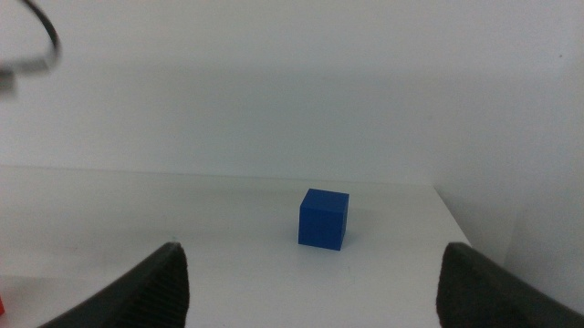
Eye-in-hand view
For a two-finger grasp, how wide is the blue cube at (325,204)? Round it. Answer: About 5 centimeters.
